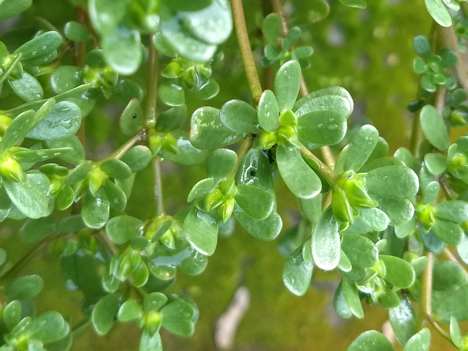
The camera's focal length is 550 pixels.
the depth at the flower bud at pixel (341, 206)? A rough figure will do.
I'd estimate 133 millimeters.

In the real world, how long is the rosette of leaves at pixel (147, 315)? A rough figure will do.
It comes to about 31 millimeters.

Can you tell how far the rosette of leaves at pixel (147, 315) is from the camera? A rough figure will do.
159 millimeters, roughly.

closer one? the stem at pixel (152, 86) / the green leaf at pixel (326, 242)
That's the green leaf.

